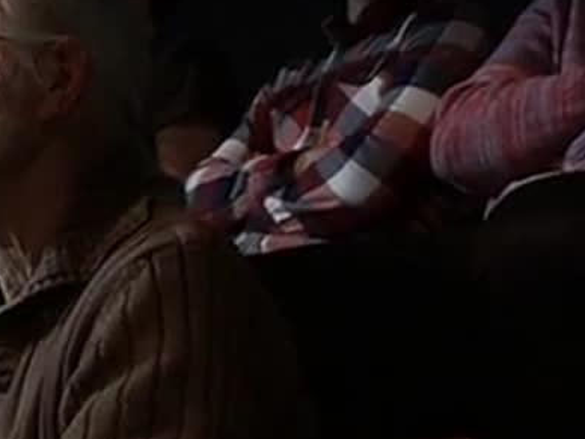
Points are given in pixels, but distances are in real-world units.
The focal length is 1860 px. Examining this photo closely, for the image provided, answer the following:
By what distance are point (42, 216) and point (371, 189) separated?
606 millimetres

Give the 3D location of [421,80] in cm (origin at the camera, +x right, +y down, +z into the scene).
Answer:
(13, -14, 192)

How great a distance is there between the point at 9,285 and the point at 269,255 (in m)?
0.20

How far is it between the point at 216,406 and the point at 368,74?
93 cm

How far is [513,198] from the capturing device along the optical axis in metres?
1.65

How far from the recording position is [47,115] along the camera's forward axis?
1281 mm

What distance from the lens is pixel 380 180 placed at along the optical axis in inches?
72.6

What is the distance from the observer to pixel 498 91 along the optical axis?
1.79 metres

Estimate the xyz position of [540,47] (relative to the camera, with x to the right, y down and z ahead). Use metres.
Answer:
(0.24, -0.17, 1.87)

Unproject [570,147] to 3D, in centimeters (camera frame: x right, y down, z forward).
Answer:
(25, -7, 172)

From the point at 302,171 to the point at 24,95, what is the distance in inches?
25.6

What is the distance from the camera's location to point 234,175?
1980 mm

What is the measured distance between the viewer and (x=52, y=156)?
50.8 inches

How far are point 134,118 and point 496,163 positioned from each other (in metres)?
0.51

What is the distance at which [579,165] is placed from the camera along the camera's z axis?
5.57ft

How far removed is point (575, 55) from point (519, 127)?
0.48 feet

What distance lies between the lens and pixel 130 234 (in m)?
1.24

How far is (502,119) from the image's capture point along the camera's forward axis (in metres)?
1.75
